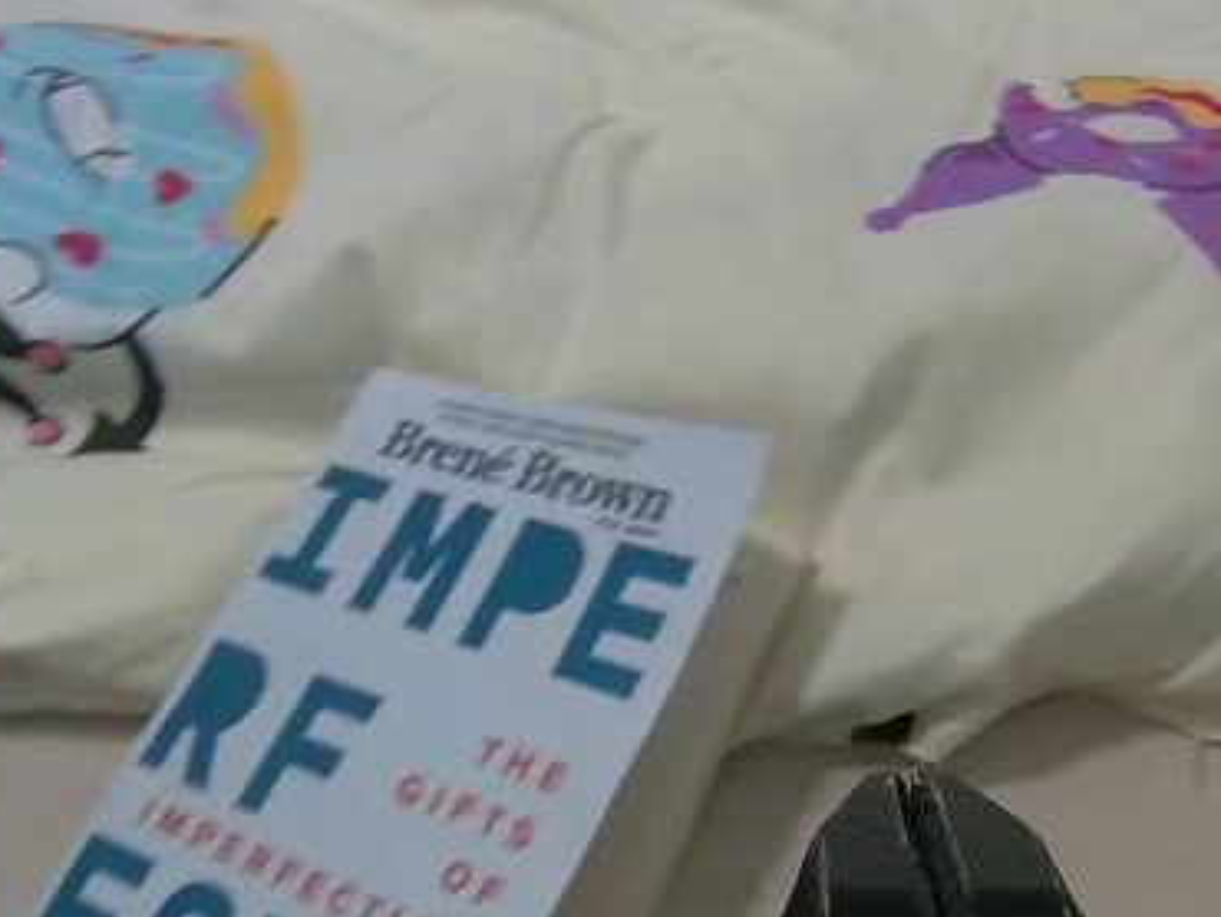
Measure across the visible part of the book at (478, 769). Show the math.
Actual size ≈ 13.7 cm
Edge pixels: (222, 616), (661, 879)
Size in the image = sqrt((661 - 222)^2 + (879 - 616)^2) = 512 px
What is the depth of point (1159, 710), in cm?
39.3
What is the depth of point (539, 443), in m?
0.365
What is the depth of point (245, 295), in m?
0.388
